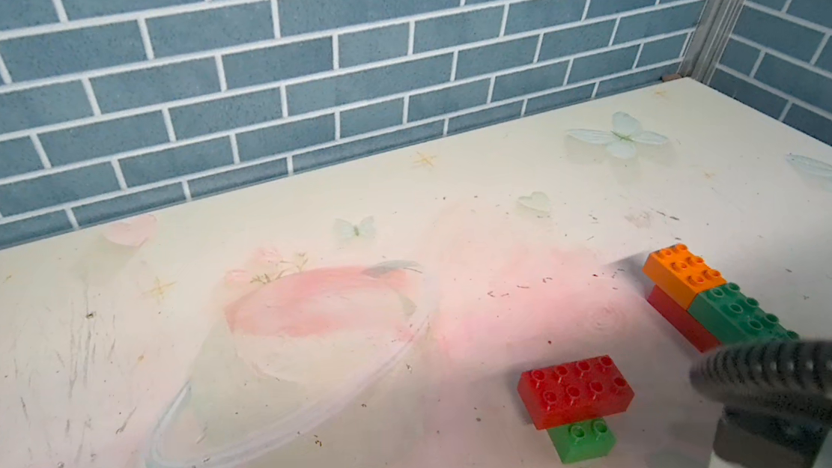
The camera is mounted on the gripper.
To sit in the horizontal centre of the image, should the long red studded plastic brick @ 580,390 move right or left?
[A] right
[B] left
[B]
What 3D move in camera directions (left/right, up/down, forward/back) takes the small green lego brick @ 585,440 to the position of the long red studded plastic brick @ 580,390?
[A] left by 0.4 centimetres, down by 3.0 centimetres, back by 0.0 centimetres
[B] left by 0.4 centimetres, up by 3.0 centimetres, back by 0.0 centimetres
[B]
